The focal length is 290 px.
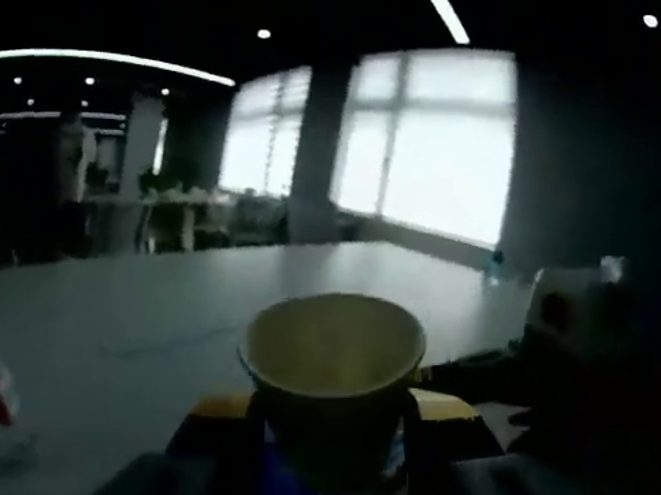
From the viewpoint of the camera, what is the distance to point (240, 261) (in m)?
1.021

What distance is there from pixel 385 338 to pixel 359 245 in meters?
1.712

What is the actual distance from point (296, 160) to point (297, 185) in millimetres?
305

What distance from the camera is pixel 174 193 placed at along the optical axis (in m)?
3.034

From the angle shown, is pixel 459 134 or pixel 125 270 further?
pixel 459 134

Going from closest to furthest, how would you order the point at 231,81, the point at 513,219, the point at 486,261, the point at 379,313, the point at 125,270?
1. the point at 379,313
2. the point at 125,270
3. the point at 513,219
4. the point at 486,261
5. the point at 231,81

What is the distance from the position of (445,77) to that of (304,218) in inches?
74.92

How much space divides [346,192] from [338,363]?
281.6cm

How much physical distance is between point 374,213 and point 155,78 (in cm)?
444.1

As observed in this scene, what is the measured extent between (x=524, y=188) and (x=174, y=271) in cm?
224.0

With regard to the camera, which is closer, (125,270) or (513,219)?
(125,270)

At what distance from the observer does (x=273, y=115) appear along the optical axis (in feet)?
11.833

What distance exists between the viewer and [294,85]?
335.2cm

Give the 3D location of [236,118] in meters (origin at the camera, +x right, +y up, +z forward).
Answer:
(-1.487, 2.077, 4.132)

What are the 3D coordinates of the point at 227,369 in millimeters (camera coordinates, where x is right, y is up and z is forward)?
(-163, -191, 410)

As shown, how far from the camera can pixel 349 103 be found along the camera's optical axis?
2825 mm

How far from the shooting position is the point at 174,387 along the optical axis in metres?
0.335

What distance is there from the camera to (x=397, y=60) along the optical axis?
2450 millimetres

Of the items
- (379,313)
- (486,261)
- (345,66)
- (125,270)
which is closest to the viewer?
(379,313)

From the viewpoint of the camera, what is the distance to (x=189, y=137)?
5037mm

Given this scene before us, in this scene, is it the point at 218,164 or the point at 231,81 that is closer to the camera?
the point at 231,81

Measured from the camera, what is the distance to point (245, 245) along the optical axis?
253.7 centimetres

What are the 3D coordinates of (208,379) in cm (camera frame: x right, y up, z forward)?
(-18.4, -19.5, 37.6)
